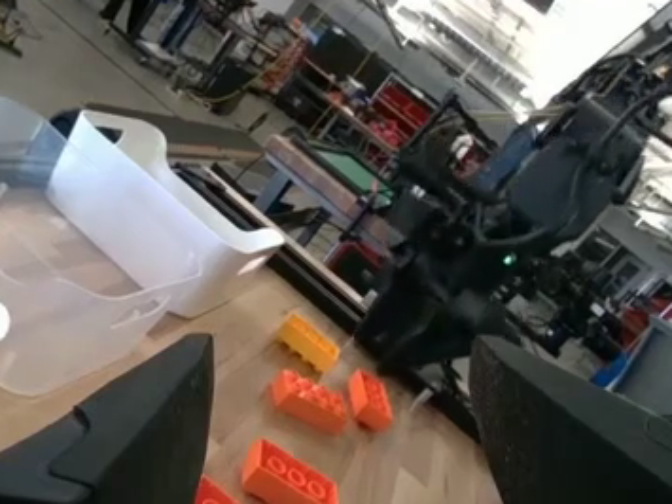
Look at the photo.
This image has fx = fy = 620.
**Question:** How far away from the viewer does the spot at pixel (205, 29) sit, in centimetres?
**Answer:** roughly 466.8 centimetres

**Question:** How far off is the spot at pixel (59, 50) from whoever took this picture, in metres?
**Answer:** roughly 4.060 metres

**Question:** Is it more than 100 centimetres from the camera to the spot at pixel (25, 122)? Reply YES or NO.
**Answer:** NO

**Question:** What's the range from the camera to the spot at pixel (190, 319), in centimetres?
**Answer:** roughly 52.1 centimetres

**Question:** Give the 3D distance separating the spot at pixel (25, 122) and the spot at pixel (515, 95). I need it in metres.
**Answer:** roughly 4.617 metres

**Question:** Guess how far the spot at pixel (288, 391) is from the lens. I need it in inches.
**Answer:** roughly 19.3 inches

